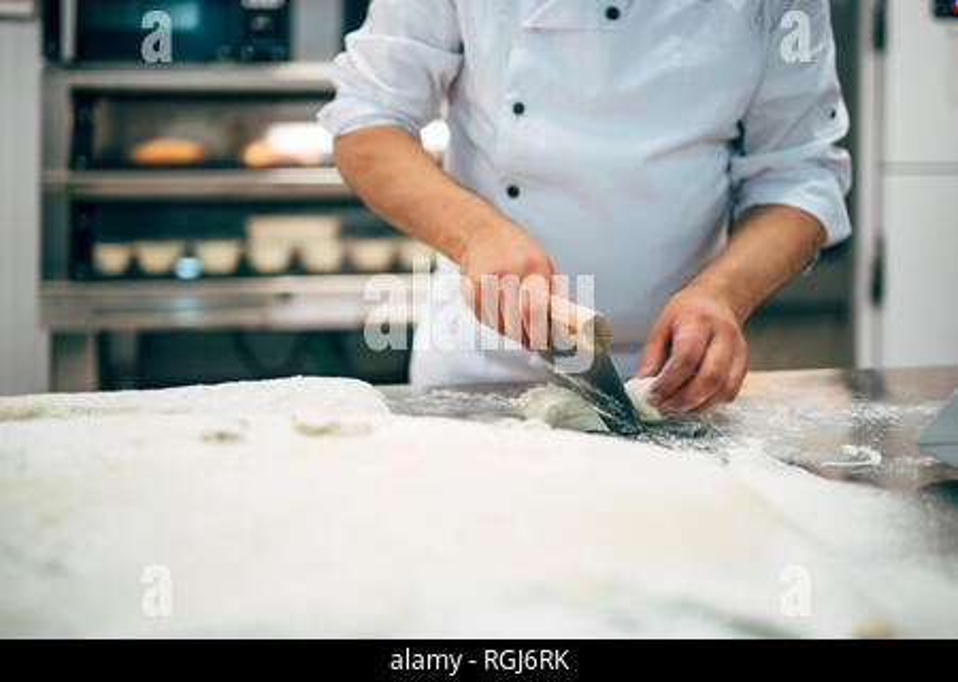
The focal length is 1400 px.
In the actual world, the dough scraper located at <588, 363> is how far from the shelf located at <228, 305>? -> About 4.5 feet, straight-line.
Next: overall length of the dough scraper located at <588, 363>. -> 0.5 feet, roughly.
The shelf located at <228, 305> and the dough scraper located at <588, 363>: which of them is farther from the lens? -> It would be the shelf.
